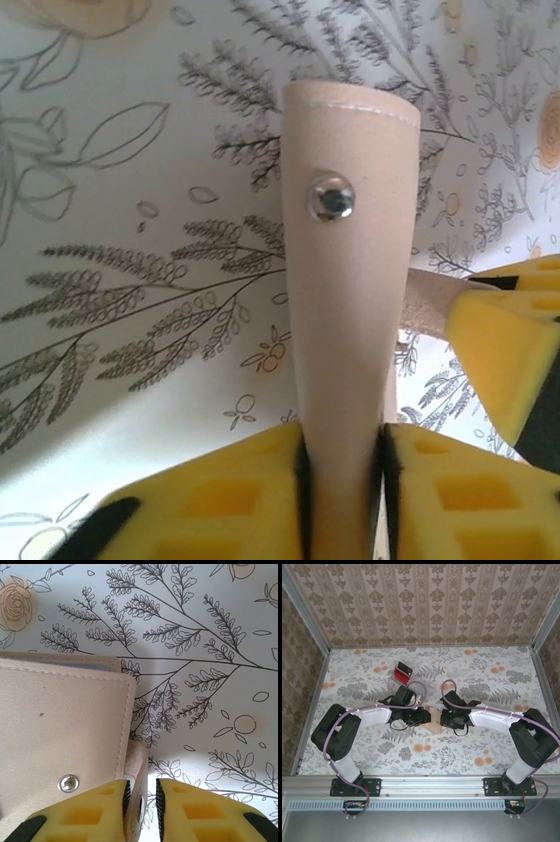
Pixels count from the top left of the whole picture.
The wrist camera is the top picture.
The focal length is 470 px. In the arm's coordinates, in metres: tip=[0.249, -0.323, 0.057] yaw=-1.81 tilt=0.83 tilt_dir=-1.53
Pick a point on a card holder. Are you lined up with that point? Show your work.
Card holder: at (347, 286)
Spot straight below the gripper: (231, 380)
Error right in the image ≈ -0.011 m (as if seen from straight overhead; perspective puts the point's pixel right of the landing spot)
Error up in the image ≈ 0.037 m
Image right, in the arm's axes = (cos(yaw), sin(yaw)) = (cos(-1.81), sin(-1.81)) = (-0.237, -0.972)
Image up, in the arm's axes = (-sin(yaw), cos(yaw)) = (0.972, -0.237)
Move = error right * image right + error up * image up = -0.011 * (-0.237, -0.972) + 0.037 * (0.972, -0.237) = (0.039, 0.002) m
New position = tip + move = (0.249, -0.323) + (0.039, 0.002) = (0.288, -0.321) m
Length of the move = sqrt(0.039^2 + 0.002^2) = 0.039 m
Lined up (within 0.02 m)? 0.039 >= 0.02, so no
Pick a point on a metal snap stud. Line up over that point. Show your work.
Metal snap stud: at (330, 200)
Spot straight below the gripper: (231, 380)
Error right in the image ≈ -0.013 m (as if seen from straight overhead; perspective puts the point's pixel right of the landing spot)
Error up in the image ≈ 0.050 m
Image right, in the arm's axes = (cos(yaw), sin(yaw)) = (cos(-1.81), sin(-1.81)) = (-0.237, -0.972)
Image up, in the arm's axes = (-sin(yaw), cos(yaw)) = (0.972, -0.237)
Move = error right * image right + error up * image up = -0.013 * (-0.237, -0.972) + 0.050 * (0.972, -0.237) = (0.052, 0.001) m
New position = tip + move = (0.249, -0.323) + (0.052, 0.001) = (0.301, -0.322) m
Length of the move = sqrt(0.052^2 + 0.001^2) = 0.052 m
Lined up to begin with (within 0.02 m)? 0.052 >= 0.02, so no
